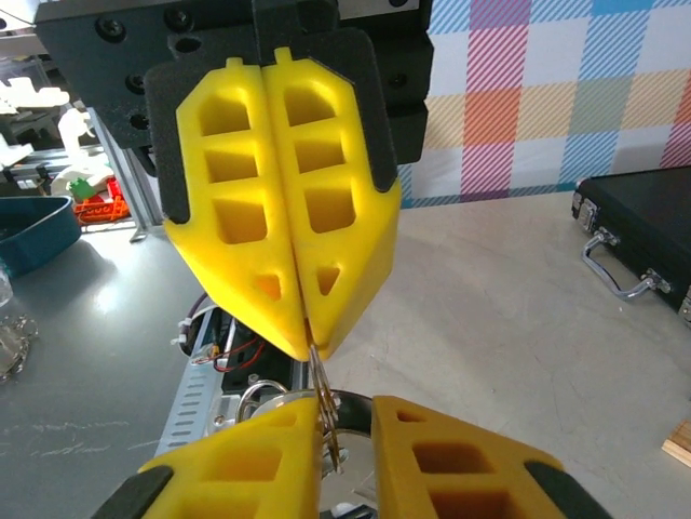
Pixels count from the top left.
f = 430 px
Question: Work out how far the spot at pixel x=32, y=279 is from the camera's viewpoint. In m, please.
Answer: 0.639 m

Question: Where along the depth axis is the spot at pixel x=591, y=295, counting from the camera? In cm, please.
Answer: 48.6 cm

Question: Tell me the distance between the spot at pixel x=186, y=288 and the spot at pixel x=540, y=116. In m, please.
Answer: 0.613 m

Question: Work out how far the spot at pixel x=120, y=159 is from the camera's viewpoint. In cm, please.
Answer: 69.0 cm

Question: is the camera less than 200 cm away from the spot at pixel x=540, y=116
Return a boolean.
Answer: True

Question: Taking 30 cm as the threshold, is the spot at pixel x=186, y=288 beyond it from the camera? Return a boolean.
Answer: True

